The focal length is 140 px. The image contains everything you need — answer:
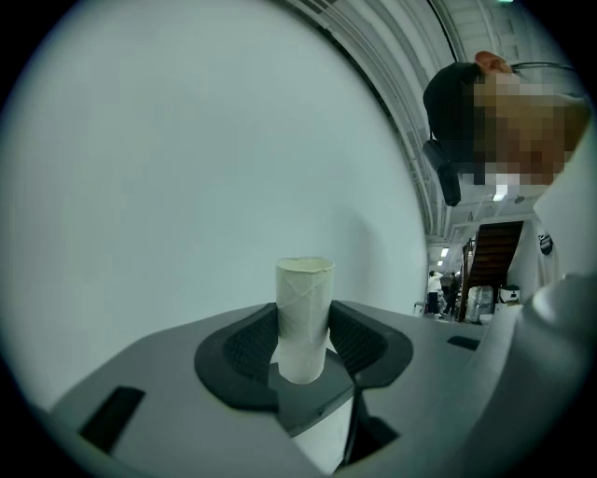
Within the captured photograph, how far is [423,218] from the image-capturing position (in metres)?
2.424

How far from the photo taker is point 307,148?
204 mm

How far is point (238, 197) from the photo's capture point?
0.447 ft

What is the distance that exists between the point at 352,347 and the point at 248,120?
9.49 inches

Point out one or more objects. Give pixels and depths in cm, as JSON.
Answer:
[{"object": "pale cardboard tube", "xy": [304, 308], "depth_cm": 8.4}]

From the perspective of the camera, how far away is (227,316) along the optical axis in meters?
0.067

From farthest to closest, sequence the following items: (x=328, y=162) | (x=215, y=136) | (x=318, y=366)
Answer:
(x=328, y=162) > (x=215, y=136) > (x=318, y=366)

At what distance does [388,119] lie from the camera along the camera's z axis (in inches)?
36.70

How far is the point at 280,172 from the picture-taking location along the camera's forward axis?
17.0 cm

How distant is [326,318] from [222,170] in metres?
0.163

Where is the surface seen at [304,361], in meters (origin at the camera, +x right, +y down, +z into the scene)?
(0.005, 0.100, 0.092)

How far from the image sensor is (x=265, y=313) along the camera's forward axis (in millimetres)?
79

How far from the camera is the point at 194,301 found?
0.105m

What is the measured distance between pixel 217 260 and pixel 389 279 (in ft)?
1.801

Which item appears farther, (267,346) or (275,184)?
(275,184)

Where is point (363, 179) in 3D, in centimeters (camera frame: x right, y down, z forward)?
(17.0, -15.3, 33.4)

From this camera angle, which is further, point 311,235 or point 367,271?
point 367,271

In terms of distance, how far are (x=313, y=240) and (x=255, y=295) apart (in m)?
0.110
